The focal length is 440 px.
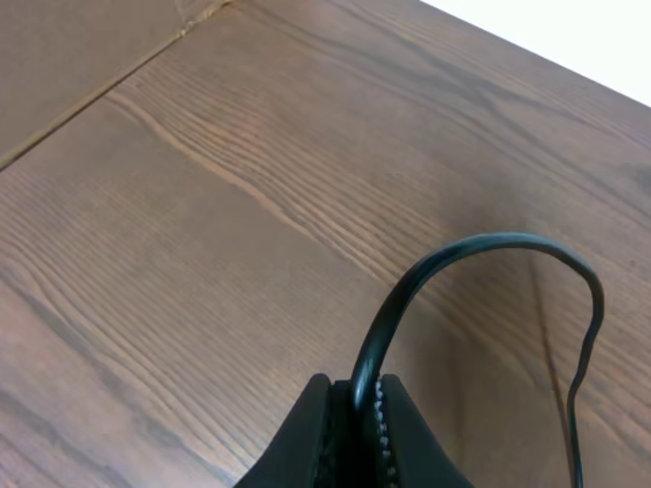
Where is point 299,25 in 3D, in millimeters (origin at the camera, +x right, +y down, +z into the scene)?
(-32, -269, 542)

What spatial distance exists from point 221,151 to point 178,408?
0.810 ft

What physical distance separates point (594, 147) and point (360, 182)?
0.829 ft

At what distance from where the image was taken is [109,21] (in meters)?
0.461

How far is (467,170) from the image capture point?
1.426 feet

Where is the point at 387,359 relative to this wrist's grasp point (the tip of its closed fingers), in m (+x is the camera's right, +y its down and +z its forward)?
(0.044, 0.059, 0.257)

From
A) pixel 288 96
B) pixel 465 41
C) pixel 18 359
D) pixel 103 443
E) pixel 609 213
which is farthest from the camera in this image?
pixel 465 41

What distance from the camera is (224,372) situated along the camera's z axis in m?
0.353

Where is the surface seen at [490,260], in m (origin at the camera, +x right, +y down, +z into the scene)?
(0.149, 0.015, 0.388)

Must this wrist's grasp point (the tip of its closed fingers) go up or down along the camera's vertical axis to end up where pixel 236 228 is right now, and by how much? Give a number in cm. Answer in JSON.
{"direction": "up", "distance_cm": 4.8}

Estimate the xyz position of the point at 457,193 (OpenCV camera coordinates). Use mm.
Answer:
(129, -50, 422)

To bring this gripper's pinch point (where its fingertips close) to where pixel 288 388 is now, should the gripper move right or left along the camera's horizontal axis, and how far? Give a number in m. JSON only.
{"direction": "left", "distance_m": 0.034}

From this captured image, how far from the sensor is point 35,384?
0.356 metres

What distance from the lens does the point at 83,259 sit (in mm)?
404

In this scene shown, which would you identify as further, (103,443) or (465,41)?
(465,41)

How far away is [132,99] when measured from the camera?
49.0 cm

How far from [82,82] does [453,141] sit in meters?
0.395

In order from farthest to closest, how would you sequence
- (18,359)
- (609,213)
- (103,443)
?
(609,213) → (18,359) → (103,443)

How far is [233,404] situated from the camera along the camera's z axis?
0.342 metres

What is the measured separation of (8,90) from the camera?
42.7cm

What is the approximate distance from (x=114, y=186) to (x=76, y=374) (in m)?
0.179

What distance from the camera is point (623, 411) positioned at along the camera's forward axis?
325 mm

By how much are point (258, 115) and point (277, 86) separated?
0.158 feet

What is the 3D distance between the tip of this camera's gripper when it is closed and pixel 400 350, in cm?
27.1

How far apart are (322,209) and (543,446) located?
268 millimetres

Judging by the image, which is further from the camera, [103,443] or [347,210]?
[347,210]
